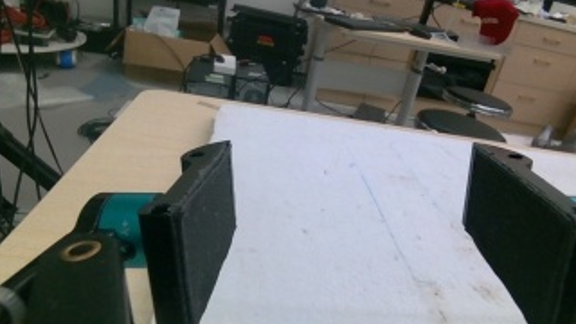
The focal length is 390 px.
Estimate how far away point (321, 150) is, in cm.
37.3
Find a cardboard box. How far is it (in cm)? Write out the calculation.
Pixel: (157, 56)
Opposite edges: (174, 83), (177, 38)
Size in pixels = sqrt((177 - 174)**2 + (83 - 38)**2) = 45 px
Actual size ~ 28.9 cm
Depth = focal length * actual size / size in pixels = 390 * 28.9 / 45 = 250.5 cm
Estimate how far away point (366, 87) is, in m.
2.63
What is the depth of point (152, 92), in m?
0.48
